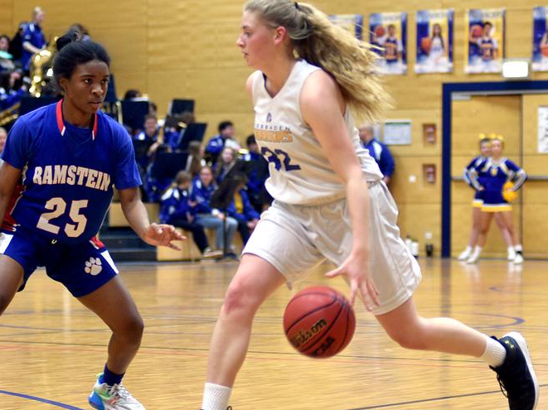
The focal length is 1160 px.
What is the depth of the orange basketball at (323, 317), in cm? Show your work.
Endpoints: (282, 322), (355, 322)
True size ≈ 25.0 cm
Size in the image = 355 - 282 = 73 px
Depth = focal length * true size / size in the image = 1160 * 25.0 / 73 = 397.3 cm
